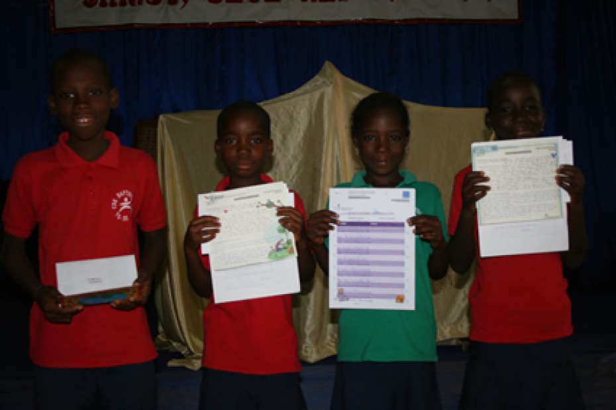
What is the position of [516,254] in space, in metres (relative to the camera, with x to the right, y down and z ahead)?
(0.70, 0.16, 2.02)

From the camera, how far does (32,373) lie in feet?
10.9

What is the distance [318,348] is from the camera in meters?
3.48

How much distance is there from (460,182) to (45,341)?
1479mm

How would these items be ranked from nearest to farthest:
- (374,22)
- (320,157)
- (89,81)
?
(89,81), (320,157), (374,22)

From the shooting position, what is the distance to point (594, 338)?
12.7ft

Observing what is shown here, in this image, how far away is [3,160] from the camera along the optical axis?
640 centimetres

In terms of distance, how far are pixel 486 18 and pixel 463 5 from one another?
11.3 inches

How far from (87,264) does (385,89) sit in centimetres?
507

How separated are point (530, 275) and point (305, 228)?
78cm

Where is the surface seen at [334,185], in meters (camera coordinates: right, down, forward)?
(0.15, -0.11, 3.42)

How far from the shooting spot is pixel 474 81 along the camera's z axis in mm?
6598

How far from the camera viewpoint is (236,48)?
6324mm

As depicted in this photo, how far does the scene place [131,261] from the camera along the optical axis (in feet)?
6.22

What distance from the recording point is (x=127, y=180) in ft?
6.52

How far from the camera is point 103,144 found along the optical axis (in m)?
2.02

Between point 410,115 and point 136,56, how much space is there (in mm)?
3750

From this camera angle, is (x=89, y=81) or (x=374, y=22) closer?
(x=89, y=81)

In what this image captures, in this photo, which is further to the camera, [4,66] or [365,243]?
[4,66]

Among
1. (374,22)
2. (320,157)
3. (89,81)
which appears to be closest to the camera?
(89,81)

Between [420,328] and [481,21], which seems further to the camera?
[481,21]

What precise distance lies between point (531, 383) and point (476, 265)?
0.43 m

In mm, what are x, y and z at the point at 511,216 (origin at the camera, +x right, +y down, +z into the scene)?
(687, 40, 2033)
